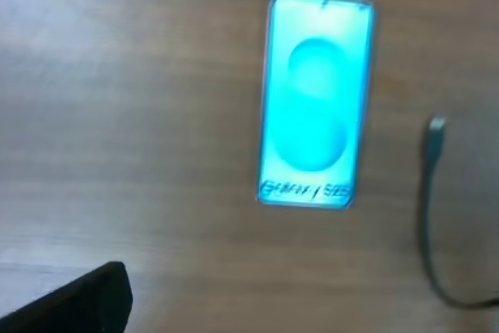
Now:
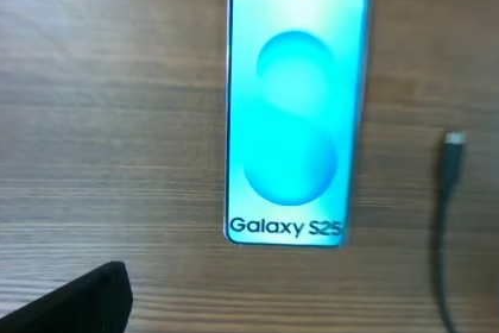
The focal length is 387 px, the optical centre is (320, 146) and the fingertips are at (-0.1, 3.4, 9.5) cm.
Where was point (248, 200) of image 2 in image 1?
[277, 166]
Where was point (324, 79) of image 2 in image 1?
[339, 75]
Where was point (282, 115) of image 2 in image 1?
[306, 101]
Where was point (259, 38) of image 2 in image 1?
[290, 43]
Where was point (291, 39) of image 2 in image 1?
[314, 45]
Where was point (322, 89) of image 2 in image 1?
[337, 83]
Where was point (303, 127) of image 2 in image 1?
[322, 110]
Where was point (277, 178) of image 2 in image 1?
[300, 149]
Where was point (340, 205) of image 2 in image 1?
[348, 172]
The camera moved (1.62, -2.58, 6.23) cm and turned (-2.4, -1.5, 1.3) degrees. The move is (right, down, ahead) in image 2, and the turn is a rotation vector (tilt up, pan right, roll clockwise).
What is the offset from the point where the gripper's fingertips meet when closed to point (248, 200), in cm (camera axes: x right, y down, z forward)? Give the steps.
Same point in image 1: (277, 166)
Lens distortion: small
Corrected for the turn = (277, 166) rotated by (2.4, 1.5, -1.3) degrees = (288, 151)
Parallax in y = 151 − 200 = -49 px
Pixels from centre = 151 − 146 = 5 px
Depth = (focal length × move down − pixels from centre × move ahead) / parallax = (387 × (-2.58) − 5 × 6.23) / (-49) = (-998.46 − 31.15) / (-49) = -1029.61 / (-49) = 21.0 cm
Right of the camera = (x − centre x) × depth / focal length = (248 − 320) × 21.0 / 387 = -3.9 cm
Down from the camera = (y − centre y) × depth / focal length = (200 − 146) × 21.0 / 387 = 2.9 cm
Offset = (right, down, depth) − fingertips = (-3.9, 2.9, 21.0) − (-0.1, 3.4, 9.5) = (-3.8, -0.5, 11.5) cm
Between the fingers? no
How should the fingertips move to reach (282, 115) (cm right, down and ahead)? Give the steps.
Same point in image 1: (306, 101)
Lens distortion: small
Corrected for the turn = (306, 101) rotated by (2.4, 1.5, -1.3) degrees = (315, 85)
Parallax in x = 315 − 282 = 33 px
Pixels from centre = 315 − 320 = -5 px
Depth = (focal length × move right − pixels from centre × move ahead) / parallax = (387 × 1.62 − (-5) × 6.23) / 33 = (626.94 − (-31.15)) / 33 = 658.09 / 33 = 19.9 cm
Right of the camera = (x − centre x) × depth / focal length = (282 − 320) × 19.9 / 387 = -2.0 cm
Down from the camera = (y − centre y) × depth / focal length = (115 − 146) × 19.9 / 387 = -1.6 cm
Offset = (right, down, depth) − fingertips = (-2.0, -1.6, 19.9) − (-0.1, 3.4, 9.5) = (-1.9, -5.0, 10.4) cm
Between the fingers? no
